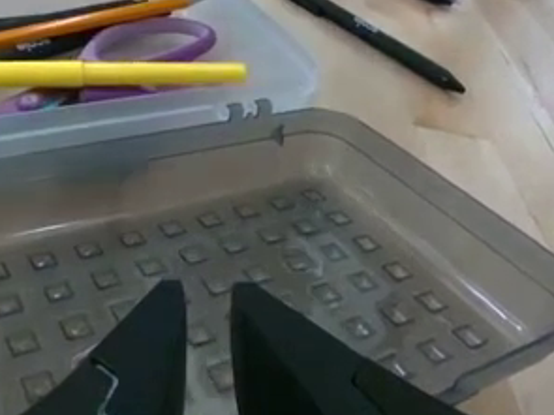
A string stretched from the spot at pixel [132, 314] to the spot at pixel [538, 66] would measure 40.9 centimeters.
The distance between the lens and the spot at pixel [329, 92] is 34.0 centimeters.
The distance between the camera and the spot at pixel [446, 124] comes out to 34.9 centimeters.
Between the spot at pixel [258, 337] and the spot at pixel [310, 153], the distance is 18.3 centimeters.
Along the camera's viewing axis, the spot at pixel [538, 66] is 43.6 centimeters out.
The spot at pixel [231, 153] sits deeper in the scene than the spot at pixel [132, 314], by 15.7 centimeters.
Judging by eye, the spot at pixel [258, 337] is 8.7 centimeters from the camera.
